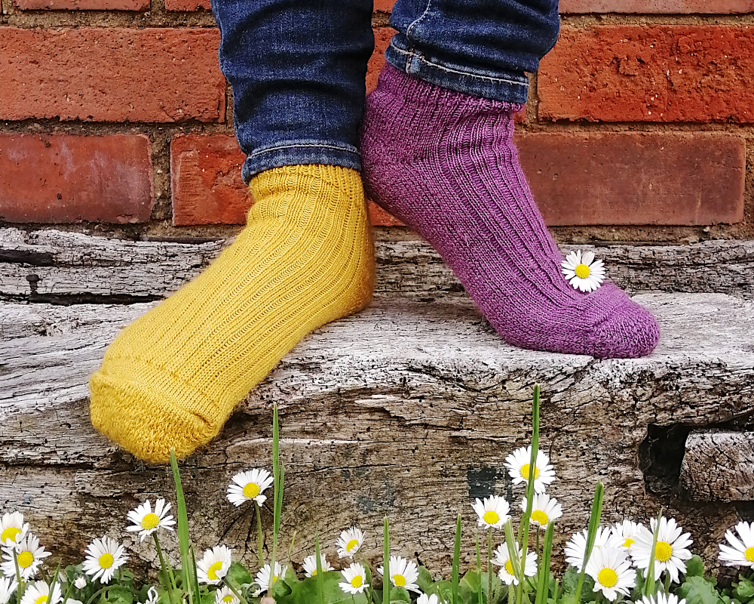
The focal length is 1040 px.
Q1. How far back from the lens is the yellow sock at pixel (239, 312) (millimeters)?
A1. 632 millimeters

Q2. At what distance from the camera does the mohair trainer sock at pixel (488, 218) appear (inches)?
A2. 27.0 inches

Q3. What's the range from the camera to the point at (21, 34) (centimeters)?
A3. 83.6 centimeters

